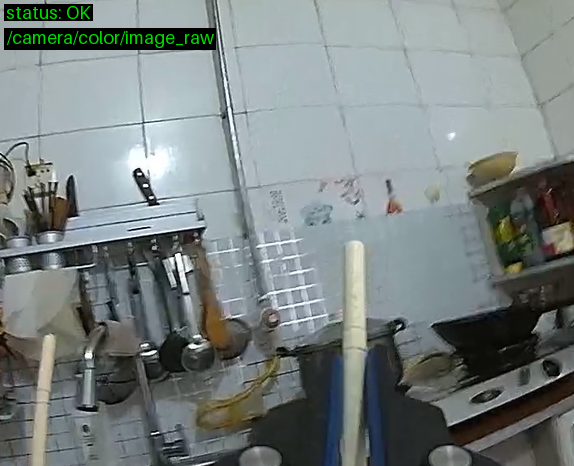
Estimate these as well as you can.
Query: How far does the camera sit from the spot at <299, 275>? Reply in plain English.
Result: The spot at <299, 275> sits about 4.9 feet away.
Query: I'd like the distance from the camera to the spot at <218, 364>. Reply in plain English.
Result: 4.5 feet.
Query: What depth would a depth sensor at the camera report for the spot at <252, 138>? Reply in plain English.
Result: 5.2 feet or so.
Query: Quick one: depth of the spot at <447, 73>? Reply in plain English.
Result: Close to 6.2 feet.
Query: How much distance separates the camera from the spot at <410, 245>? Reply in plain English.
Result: That's 5.4 feet.
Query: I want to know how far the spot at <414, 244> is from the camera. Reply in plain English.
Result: Its depth is about 5.4 feet.
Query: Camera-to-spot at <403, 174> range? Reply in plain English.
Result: Around 5.6 feet.
